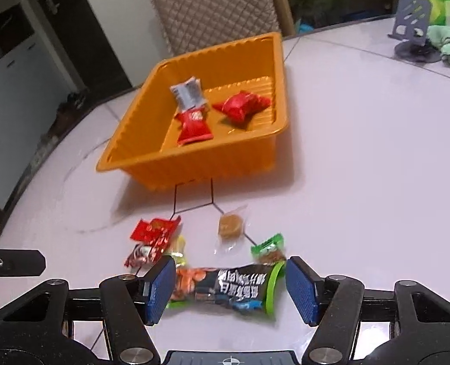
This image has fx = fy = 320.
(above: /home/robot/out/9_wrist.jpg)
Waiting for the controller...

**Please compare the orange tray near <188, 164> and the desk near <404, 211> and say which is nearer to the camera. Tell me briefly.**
The desk is closer.

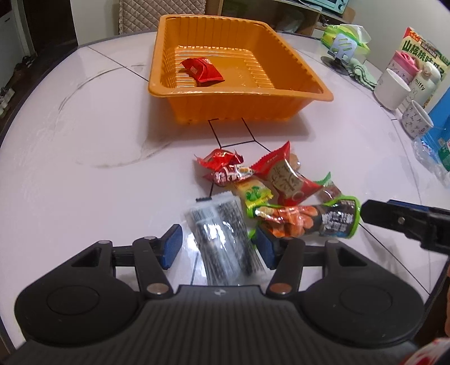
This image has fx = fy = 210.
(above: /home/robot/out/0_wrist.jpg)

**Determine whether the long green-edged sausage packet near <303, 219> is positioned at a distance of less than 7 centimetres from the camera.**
No

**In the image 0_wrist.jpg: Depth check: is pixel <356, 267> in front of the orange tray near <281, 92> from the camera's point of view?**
Yes

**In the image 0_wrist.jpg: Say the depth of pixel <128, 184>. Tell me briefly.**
19.9 centimetres.

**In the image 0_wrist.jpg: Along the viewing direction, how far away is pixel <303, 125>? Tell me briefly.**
Maybe 28.3 centimetres.

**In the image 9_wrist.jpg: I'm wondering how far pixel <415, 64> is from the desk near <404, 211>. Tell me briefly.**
Around 28.7 centimetres.

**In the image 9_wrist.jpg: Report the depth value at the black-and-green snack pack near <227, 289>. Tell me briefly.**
22.9 centimetres.

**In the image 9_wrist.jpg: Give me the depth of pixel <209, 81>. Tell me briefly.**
Approximately 51.8 centimetres.

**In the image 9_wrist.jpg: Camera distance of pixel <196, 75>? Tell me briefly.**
Around 51.6 centimetres.

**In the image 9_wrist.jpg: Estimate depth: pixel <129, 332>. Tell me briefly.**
6.5 centimetres.

